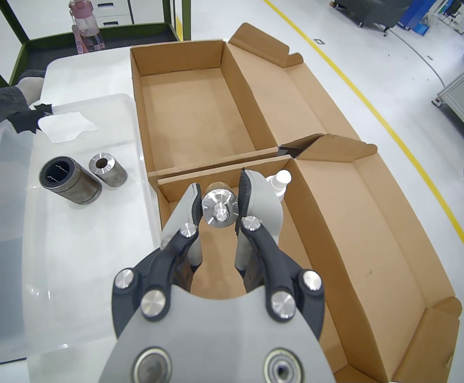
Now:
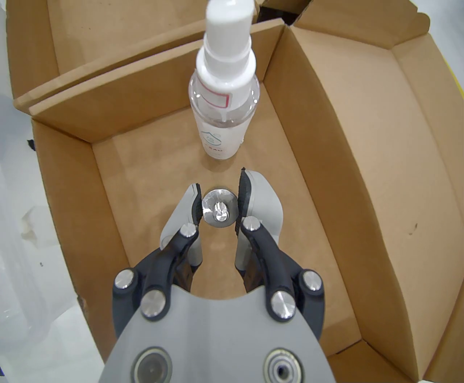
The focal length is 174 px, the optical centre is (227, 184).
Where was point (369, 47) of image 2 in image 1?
[337, 163]
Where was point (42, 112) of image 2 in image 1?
[164, 185]
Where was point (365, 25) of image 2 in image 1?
[333, 154]
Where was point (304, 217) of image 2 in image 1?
[302, 265]
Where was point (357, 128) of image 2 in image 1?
[329, 211]
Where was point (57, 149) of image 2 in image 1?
[163, 205]
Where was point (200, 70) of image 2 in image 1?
[265, 188]
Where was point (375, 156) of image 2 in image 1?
[340, 227]
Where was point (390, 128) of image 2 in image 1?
[350, 211]
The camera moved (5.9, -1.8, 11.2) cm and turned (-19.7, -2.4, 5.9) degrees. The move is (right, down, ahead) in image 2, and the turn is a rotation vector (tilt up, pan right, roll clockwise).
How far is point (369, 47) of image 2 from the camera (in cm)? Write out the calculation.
Same point in image 1: (337, 163)
Lens distortion: too large to triangulate
Depth by eye ~ 17.9 cm
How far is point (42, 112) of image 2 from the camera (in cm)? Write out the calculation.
Same point in image 1: (164, 185)
Lens distortion: too large to triangulate
Depth by eye ~ 12.2 cm
